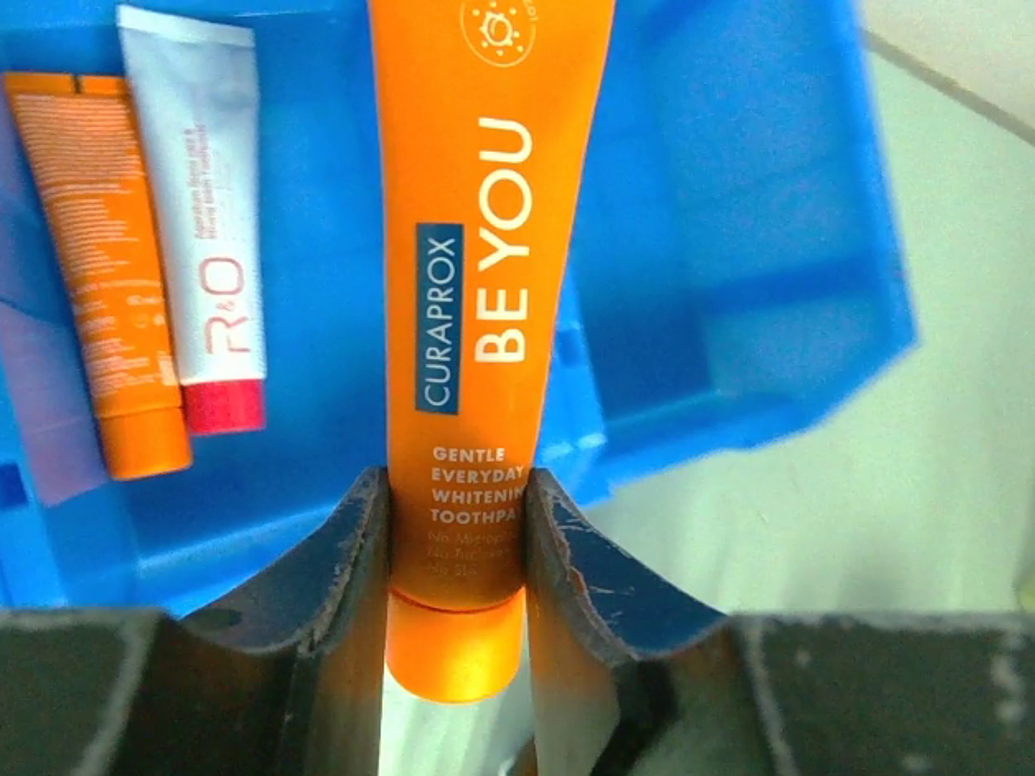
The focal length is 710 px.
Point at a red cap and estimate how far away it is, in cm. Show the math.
Position in the image: (224, 404)
Edges: (185, 410), (262, 404)
Size in the image = sqrt((262 - 185)^2 + (410 - 404)^2) = 77 px
True size: about 2.8 cm
Depth = focal length * true size / size in the image = 710 * 2.8 / 77 = 25.8 cm
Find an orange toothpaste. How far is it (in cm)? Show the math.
Position in the image: (74, 114)
Edges: (62, 75), (168, 469)
Size in the image = sqrt((168 - 62)^2 + (469 - 75)^2) = 408 px
True size: about 15.0 cm
Depth = focal length * true size / size in the image = 710 * 15.0 / 408 = 26.1 cm
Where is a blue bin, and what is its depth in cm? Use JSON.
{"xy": [734, 320], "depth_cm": 34.0}
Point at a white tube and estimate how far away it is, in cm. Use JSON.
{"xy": [190, 58], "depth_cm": 26.9}
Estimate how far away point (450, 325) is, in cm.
12.3
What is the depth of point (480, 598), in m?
0.138
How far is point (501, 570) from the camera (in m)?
0.138
